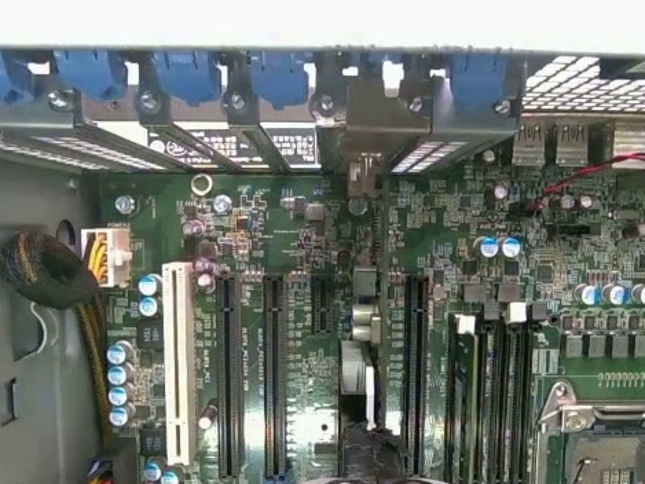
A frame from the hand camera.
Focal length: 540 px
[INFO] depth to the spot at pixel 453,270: 0.236 m
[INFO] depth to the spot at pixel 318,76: 0.125 m
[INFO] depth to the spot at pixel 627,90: 0.162 m
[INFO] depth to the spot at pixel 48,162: 0.192 m
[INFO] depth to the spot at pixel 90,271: 0.201 m
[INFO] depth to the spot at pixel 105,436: 0.240 m
